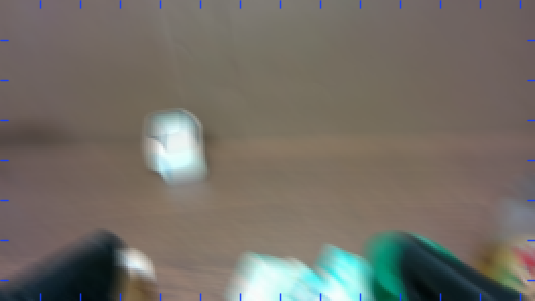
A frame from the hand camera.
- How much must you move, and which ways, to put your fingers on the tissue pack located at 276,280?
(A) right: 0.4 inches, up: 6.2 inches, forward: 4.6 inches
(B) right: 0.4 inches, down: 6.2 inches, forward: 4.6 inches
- B
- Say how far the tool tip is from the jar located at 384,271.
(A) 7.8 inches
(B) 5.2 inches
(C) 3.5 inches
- B
